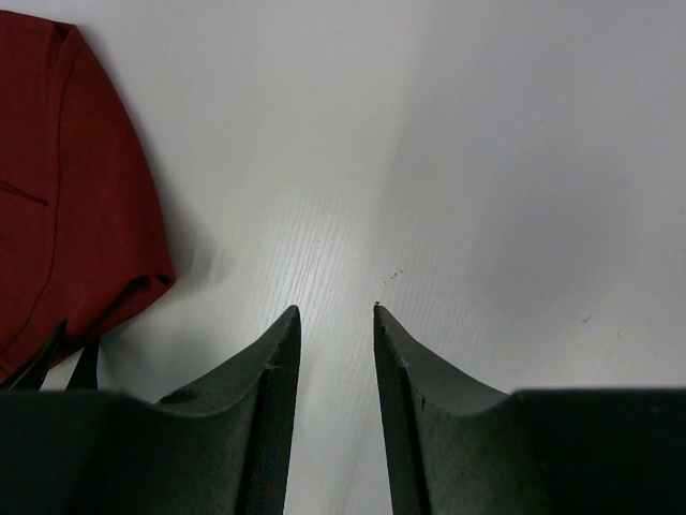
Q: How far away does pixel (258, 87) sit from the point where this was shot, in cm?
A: Around 27.3cm.
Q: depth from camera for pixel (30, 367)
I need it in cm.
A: Around 28.1cm.
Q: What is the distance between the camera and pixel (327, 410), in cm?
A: Around 27.4cm.
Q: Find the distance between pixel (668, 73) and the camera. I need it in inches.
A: Around 8.0in.
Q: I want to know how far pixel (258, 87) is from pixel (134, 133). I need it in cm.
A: Around 10.7cm.
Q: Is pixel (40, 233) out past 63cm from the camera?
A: No.
